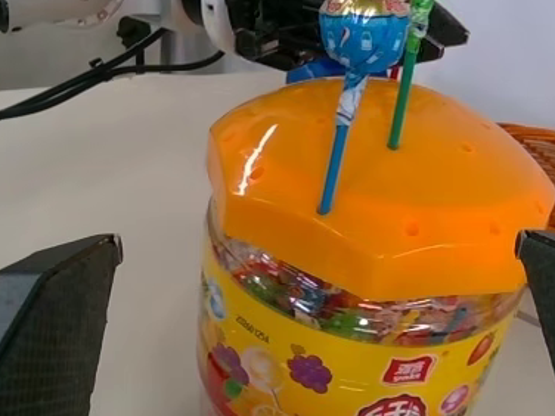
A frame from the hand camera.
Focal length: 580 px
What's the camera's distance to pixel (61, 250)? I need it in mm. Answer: 92 millimeters
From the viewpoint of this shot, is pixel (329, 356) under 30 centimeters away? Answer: yes
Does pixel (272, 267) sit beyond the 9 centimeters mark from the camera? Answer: yes
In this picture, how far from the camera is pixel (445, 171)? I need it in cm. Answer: 19.0 centimeters
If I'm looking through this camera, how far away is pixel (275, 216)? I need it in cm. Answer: 18.5 centimeters
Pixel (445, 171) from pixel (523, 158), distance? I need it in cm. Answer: 4.4 centimeters
